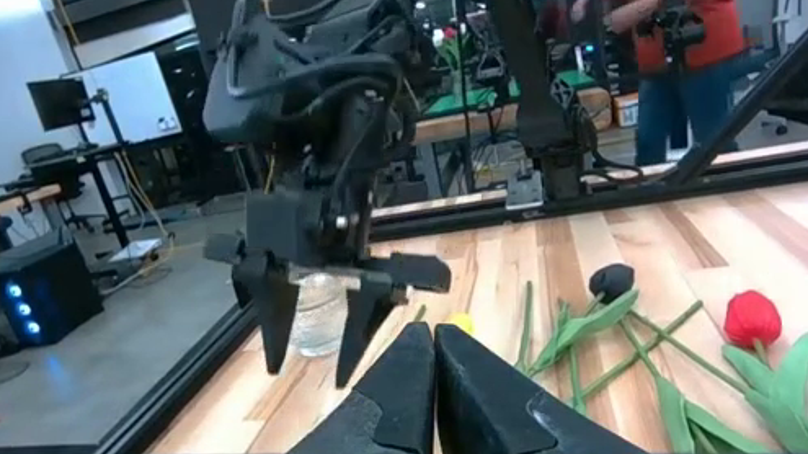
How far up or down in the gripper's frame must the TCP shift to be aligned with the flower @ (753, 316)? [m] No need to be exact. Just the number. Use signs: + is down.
+0.11
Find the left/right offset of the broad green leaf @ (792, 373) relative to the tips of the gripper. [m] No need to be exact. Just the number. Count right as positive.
+0.24
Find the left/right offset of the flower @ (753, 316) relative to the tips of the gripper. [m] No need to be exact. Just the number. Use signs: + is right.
+0.25
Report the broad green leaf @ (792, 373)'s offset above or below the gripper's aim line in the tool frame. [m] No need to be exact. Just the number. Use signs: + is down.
+0.12
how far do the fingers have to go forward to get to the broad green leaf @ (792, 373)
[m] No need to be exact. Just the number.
0.18
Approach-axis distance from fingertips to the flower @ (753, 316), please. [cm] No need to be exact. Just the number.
24
